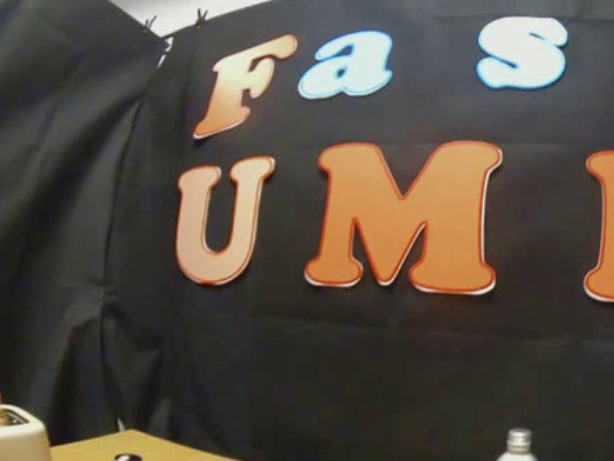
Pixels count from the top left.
Input: Which is closer to the camera if you compare the surface at (174, 214) and the surface at (580, 159)?
Output: Of the two, the surface at (174, 214) and the surface at (580, 159), the one nearest the camera is the surface at (580, 159).
Input: Between the surface at (316, 166) and the surface at (553, 424), which is at greater depth?
Output: Out of the surface at (316, 166) and the surface at (553, 424), the one further from the camera is the surface at (316, 166).
Input: Compare the depth of the surface at (472, 278) and the surface at (243, 282). Which is farther?
Output: From the camera's viewpoint, the farther of the surface at (472, 278) and the surface at (243, 282) is the surface at (243, 282).
Input: Estimate the camera's range to the surface at (541, 268).
Output: The surface at (541, 268) appears at a camera distance of 701 mm.
